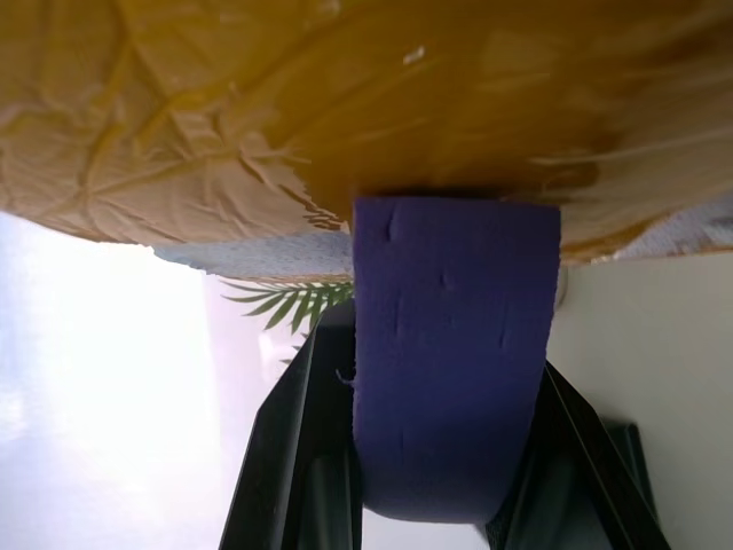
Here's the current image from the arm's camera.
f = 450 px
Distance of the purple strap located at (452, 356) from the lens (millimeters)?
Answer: about 58 millimeters
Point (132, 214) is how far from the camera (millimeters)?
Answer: about 70 millimeters
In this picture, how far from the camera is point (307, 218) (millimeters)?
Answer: about 68 millimeters
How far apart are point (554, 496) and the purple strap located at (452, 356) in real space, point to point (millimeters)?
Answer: about 25 millimeters
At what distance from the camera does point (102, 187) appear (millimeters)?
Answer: about 63 millimeters
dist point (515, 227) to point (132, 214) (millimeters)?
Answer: about 56 millimeters
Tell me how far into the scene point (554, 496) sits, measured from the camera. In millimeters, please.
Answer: about 61 millimeters
